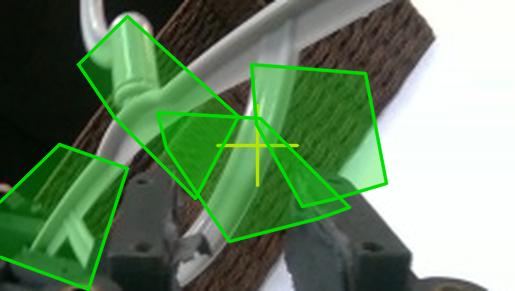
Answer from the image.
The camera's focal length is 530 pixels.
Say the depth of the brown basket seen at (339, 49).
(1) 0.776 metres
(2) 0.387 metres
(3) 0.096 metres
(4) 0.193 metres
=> 2
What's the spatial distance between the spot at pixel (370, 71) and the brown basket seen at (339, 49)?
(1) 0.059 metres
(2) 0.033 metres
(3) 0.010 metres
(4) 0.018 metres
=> 2
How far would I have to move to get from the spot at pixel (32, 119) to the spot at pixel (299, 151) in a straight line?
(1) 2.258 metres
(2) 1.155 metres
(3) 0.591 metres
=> 2
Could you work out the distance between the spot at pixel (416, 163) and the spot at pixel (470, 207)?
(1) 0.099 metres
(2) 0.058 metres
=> 2
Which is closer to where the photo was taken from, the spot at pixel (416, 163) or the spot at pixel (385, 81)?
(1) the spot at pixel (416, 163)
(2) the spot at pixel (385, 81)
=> 1
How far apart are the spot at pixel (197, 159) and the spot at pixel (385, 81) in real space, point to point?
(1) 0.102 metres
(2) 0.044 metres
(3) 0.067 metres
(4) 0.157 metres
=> 4
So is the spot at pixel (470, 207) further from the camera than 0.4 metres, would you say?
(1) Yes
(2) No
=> 2
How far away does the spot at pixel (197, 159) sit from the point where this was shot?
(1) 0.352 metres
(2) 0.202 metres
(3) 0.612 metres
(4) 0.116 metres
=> 1
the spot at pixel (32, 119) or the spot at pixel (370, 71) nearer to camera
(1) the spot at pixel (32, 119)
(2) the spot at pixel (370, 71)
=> 2
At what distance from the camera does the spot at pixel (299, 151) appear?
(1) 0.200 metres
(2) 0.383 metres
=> 2
